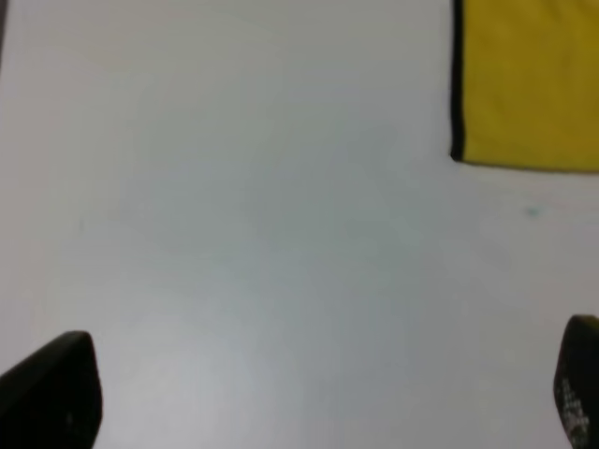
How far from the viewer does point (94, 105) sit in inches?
19.10

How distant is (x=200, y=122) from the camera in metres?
0.47

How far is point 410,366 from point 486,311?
63 millimetres

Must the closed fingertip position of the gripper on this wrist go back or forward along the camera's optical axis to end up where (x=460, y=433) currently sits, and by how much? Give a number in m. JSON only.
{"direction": "forward", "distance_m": 0.224}

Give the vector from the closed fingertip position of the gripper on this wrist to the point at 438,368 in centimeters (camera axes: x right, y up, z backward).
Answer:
(8.3, -6.1, -24.6)

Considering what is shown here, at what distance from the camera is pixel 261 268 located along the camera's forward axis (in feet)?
1.37

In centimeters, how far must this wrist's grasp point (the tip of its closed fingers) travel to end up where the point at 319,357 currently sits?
26.7

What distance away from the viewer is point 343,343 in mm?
386

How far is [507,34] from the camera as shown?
441 mm

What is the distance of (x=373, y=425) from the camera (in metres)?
0.36

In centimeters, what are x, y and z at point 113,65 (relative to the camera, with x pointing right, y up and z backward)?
(-16.5, 14.1, -49.5)

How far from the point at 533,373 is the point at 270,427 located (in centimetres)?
16.9

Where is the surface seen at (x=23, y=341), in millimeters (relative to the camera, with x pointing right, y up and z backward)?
(-204, -83, -417)

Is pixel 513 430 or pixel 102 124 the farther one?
pixel 102 124

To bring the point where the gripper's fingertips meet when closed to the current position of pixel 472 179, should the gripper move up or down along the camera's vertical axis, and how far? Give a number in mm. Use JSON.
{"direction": "up", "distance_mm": 66}

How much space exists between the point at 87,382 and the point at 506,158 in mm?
362

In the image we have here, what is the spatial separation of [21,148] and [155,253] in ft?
0.52

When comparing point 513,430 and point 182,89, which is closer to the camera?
point 513,430

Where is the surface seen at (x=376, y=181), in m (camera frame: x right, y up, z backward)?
(0.055, 0.035, -0.430)

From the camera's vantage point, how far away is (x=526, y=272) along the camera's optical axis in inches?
15.34

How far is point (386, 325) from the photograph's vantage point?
0.39 meters

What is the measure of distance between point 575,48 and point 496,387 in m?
0.26

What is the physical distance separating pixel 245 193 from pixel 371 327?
142mm

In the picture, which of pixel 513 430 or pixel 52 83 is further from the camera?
pixel 52 83

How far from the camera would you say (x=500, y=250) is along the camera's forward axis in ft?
1.31
